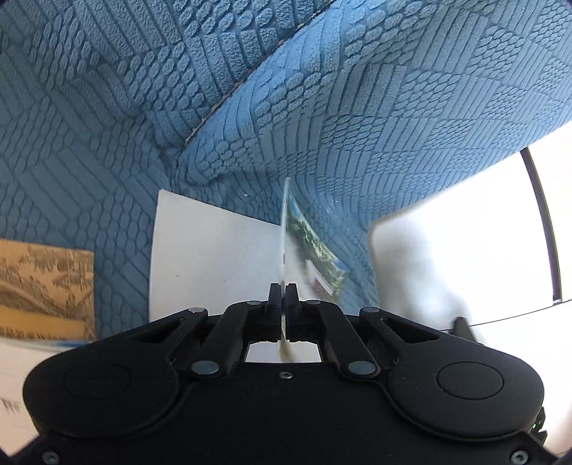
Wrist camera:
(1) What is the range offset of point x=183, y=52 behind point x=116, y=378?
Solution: 9.2 cm.
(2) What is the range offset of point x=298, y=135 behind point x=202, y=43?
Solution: 8.6 cm.
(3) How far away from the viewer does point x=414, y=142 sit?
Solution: 25.5 cm.
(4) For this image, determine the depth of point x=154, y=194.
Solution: 20.6 cm.
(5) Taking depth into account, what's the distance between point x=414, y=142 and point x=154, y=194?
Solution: 26.3 cm.
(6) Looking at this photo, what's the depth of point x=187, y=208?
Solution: 22.8 cm.
